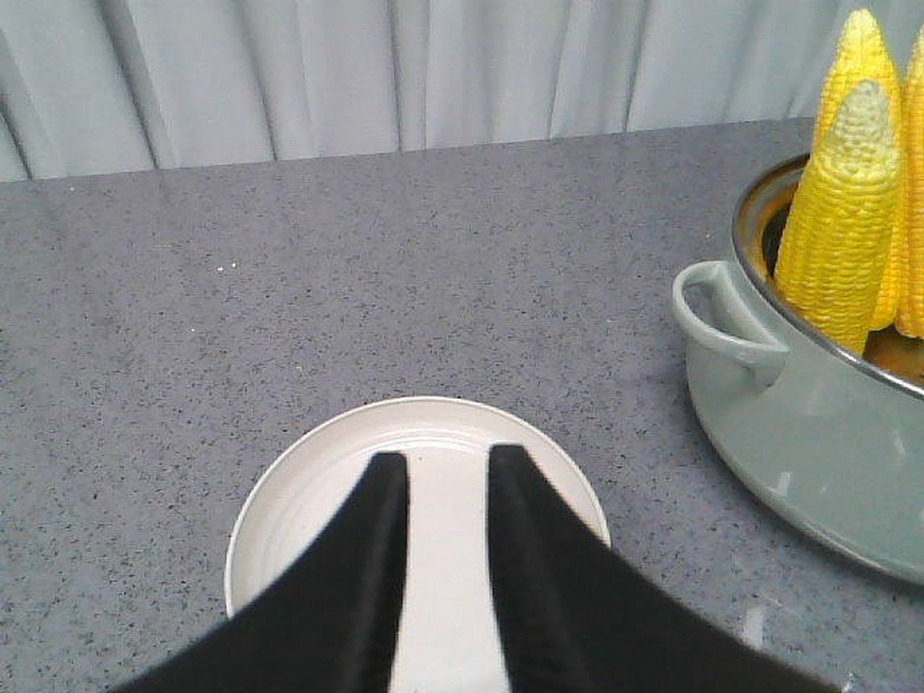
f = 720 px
Is the corn at (839,224) located at the right of the gripper, in this picture? Yes or no?
Answer:
Yes
What's the approach-axis offset to the white plate at (448,650) from the fingertips? In cm, please. No need to be exact. Say it as you would aloud.
Answer:
Sixteen centimetres
if the hand moves 40 centimetres straight ahead, does it still fall short of the corn at (839,224)
Yes or no?
Answer:
No
